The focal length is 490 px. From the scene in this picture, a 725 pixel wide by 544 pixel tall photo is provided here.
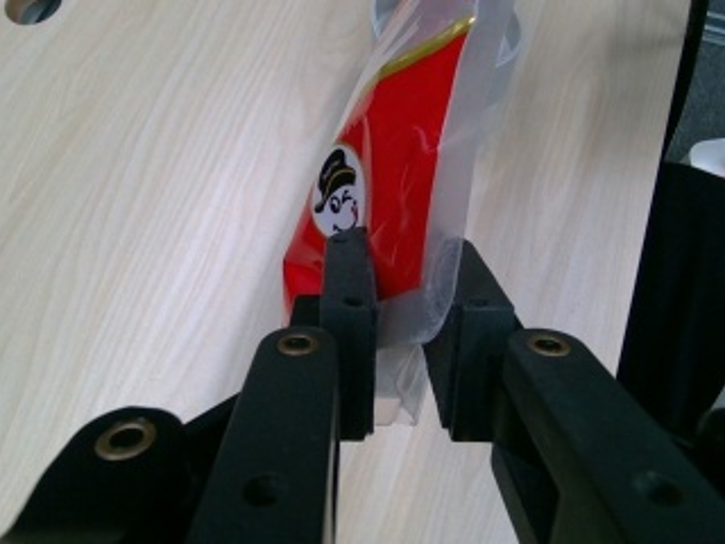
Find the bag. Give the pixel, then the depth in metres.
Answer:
(393,171), 0.108 metres

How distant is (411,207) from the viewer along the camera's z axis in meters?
0.099

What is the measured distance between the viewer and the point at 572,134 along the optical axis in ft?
1.159

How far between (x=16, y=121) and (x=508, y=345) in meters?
0.437

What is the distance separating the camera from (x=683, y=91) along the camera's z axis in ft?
1.227

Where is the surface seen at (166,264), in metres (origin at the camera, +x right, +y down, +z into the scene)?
(-0.134, -0.005, 0.335)

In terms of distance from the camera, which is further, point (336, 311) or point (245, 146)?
point (245, 146)

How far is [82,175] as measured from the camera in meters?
0.360

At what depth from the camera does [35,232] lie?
1.140 feet

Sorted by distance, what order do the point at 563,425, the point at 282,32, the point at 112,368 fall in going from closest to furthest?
1. the point at 563,425
2. the point at 112,368
3. the point at 282,32

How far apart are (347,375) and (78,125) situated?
0.382 m

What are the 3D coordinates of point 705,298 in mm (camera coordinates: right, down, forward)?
(265, 20, 378)

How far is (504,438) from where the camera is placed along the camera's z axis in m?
0.081

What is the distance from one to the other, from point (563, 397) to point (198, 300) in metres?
0.294

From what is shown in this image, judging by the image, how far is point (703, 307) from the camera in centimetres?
37.5

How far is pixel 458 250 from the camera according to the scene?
95mm

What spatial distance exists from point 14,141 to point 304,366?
0.411 metres

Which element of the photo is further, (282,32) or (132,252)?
(282,32)
